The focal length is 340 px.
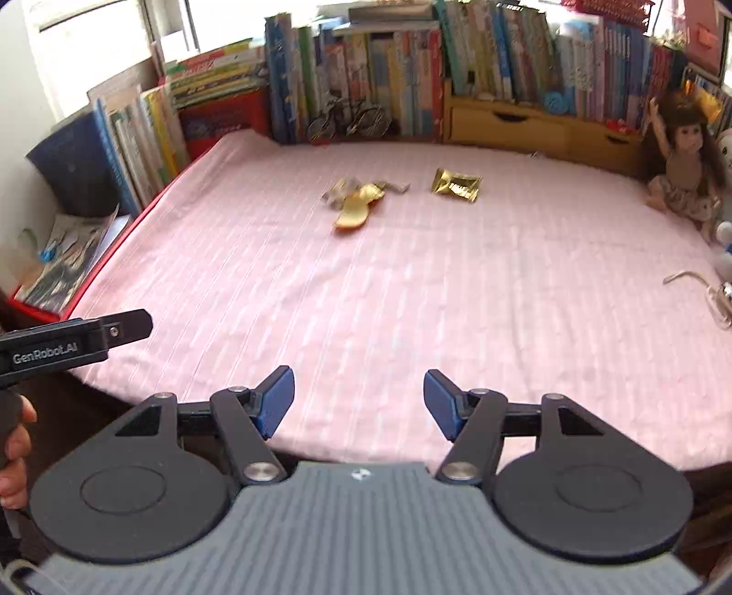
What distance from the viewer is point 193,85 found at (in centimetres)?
57.7

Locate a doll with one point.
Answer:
[686,160]

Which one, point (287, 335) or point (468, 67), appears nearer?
point (287, 335)

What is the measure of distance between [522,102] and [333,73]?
1.255 feet

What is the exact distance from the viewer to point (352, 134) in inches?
26.33

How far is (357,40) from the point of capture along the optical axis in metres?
0.521

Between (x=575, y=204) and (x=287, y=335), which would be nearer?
(x=287, y=335)

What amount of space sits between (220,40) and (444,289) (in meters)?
1.008

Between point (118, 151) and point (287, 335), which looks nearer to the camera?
point (287, 335)

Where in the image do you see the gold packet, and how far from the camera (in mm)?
(456, 186), 476 mm

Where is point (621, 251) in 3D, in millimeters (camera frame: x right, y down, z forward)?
(370, -60, 383)

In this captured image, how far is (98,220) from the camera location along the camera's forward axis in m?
0.476

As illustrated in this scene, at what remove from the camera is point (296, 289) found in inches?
15.19

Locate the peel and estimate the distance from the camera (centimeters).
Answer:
(355,214), 45.4 centimeters

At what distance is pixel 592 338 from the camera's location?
0.997 feet

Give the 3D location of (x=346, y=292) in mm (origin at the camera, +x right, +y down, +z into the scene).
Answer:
(-19, -1, 377)

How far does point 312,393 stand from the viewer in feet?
0.989

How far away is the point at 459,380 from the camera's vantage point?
29.7 centimetres

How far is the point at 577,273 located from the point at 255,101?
0.650 meters

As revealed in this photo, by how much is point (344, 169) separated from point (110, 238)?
0.419m
